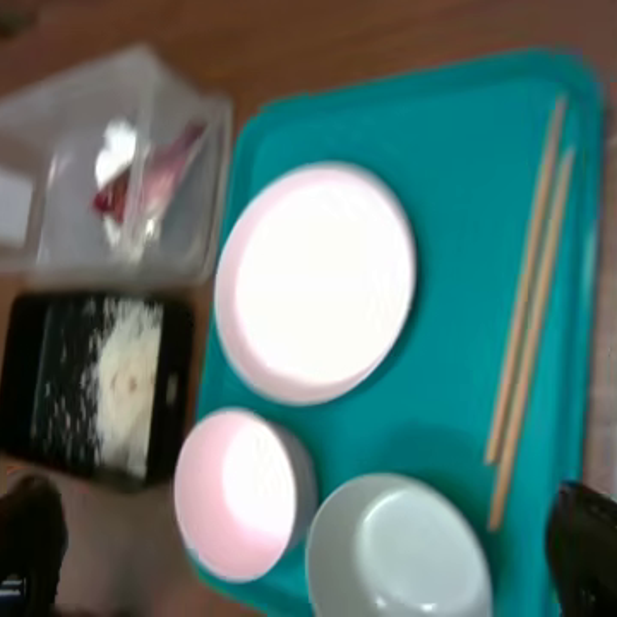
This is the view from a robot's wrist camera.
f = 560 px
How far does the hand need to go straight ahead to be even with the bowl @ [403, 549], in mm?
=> 197 mm
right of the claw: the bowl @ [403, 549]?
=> yes
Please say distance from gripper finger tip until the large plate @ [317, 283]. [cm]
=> 35.0 cm
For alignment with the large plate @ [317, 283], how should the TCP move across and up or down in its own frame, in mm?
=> right 9 mm, down 96 mm
